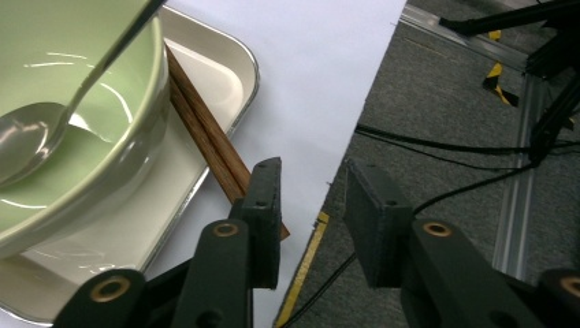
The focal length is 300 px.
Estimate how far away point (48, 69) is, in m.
0.139
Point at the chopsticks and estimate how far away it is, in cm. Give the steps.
Position in the image: (211, 146)
Opposite edges: (188, 130), (213, 115)
Size in pixels = √((213 - 188)² + (130 - 115)²) = 29 px
True size ≈ 1.4 cm
Depth = focal length · true size / size in pixels = 300 · 1.4 / 29 = 14.5 cm
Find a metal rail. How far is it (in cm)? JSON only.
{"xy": [520, 205], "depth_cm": 86.9}
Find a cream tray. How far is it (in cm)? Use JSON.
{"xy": [226, 67], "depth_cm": 16.9}
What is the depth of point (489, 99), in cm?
98.6
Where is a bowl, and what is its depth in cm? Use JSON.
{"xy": [103, 103], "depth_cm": 14.1}
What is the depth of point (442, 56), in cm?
102.4
